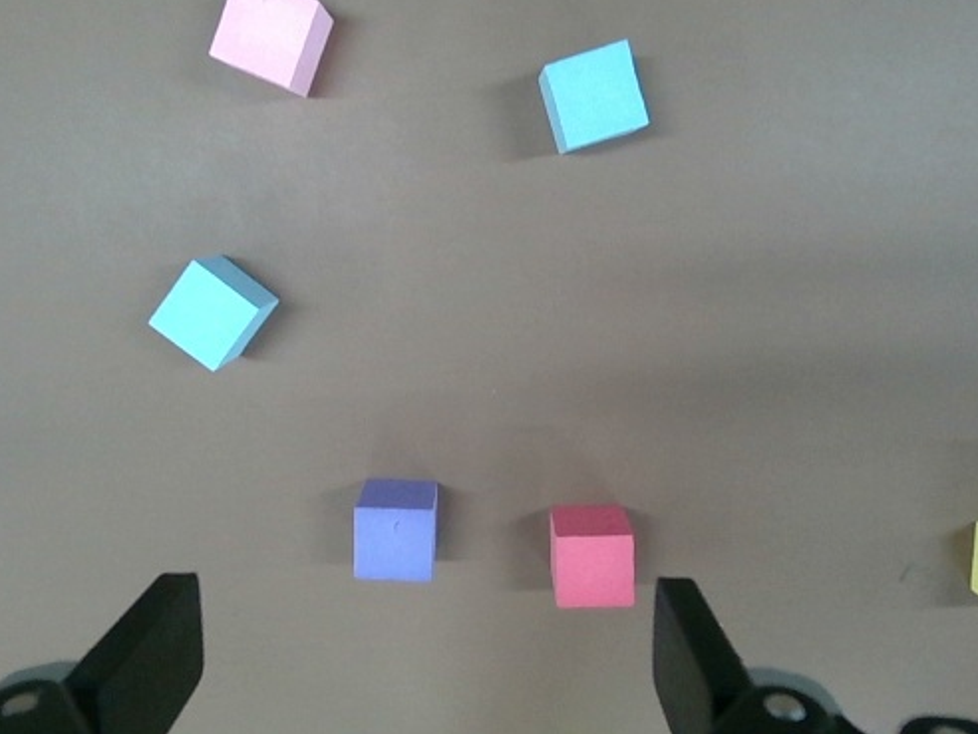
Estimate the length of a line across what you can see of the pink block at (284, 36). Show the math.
True size ~ 7.1 cm
Endpoints: (222, 12), (320, 51)
Size in the image = sqrt((320 - 222)**2 + (51 - 12)**2) = 105 px
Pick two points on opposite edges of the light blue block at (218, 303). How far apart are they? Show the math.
True size ~ 7.4 cm
Endpoints: (183, 350), (242, 272)
Size in the image = sqrt((242 - 183)**2 + (350 - 272)**2) = 98 px
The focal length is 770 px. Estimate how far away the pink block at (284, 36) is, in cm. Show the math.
Distance = focal length * true size / size in the image = 770 * 7.1 / 105 = 52.1 cm
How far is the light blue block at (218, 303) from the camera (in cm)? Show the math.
Distance = focal length * true size / size in the image = 770 * 7.4 / 98 = 58.1 cm
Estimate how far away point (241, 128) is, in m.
0.601
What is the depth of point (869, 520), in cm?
64.8
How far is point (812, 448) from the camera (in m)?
0.638
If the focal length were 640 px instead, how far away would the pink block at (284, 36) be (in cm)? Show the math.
Distance = focal length * true size / size in the image = 640 * 7.1 / 105 = 43.3 cm
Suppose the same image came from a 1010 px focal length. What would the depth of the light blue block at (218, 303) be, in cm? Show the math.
Distance = focal length * true size / size in the image = 1010 * 7.4 / 98 = 76.3 cm
